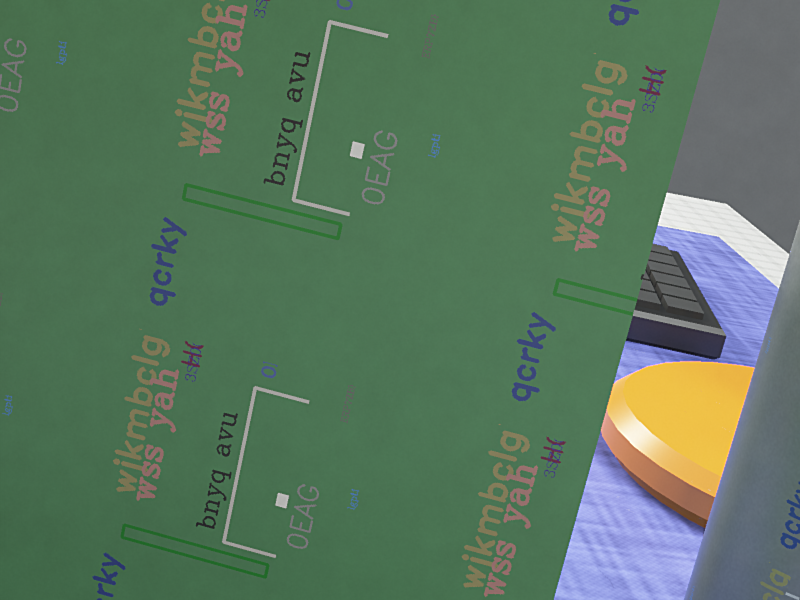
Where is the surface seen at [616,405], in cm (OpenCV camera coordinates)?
(7.4, 3.6, 52.1)

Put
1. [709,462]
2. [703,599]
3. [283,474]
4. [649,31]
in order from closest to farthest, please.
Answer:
1. [649,31]
2. [283,474]
3. [703,599]
4. [709,462]

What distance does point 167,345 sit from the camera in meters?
0.221

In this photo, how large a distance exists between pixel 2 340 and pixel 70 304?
1.2 cm

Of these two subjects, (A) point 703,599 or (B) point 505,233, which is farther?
(A) point 703,599

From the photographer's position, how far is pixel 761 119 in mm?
3290

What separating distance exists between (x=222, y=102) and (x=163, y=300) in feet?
0.099

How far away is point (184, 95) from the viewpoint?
0.691 ft

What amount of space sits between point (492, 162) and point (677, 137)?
0.025m

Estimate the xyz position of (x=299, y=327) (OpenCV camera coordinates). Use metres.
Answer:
(-0.014, 0.004, 0.217)

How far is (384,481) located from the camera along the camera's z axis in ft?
0.725

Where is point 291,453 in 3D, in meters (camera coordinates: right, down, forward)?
(-0.016, 0.022, 0.222)

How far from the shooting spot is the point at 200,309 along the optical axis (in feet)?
0.717

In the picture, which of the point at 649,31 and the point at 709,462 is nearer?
the point at 649,31

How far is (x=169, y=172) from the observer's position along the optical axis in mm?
214

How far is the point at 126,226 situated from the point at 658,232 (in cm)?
67.6

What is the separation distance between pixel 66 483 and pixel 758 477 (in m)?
0.160

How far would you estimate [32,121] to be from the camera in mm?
215

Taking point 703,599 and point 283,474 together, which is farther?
point 703,599

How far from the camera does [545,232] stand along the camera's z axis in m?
0.208

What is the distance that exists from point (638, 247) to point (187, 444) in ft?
0.235

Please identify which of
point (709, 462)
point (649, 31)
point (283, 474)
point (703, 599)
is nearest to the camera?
point (649, 31)

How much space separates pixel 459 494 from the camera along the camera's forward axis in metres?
0.220
